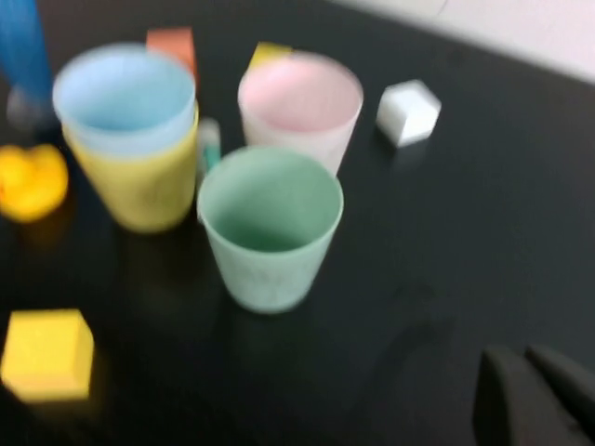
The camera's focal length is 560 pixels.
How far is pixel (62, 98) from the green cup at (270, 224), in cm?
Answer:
approx 15 centimetres
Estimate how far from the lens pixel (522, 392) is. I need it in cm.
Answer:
9 centimetres from the camera.
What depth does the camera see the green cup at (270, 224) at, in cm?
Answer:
It's roughly 38 centimetres from the lens.
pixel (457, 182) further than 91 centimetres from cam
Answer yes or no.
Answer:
No.
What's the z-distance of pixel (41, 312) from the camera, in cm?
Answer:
Maybe 35 centimetres.
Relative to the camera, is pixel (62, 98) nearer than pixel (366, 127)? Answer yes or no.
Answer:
Yes.
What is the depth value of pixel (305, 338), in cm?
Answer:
The depth is 35 centimetres.
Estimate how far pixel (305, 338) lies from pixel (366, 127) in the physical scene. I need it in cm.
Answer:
21 centimetres
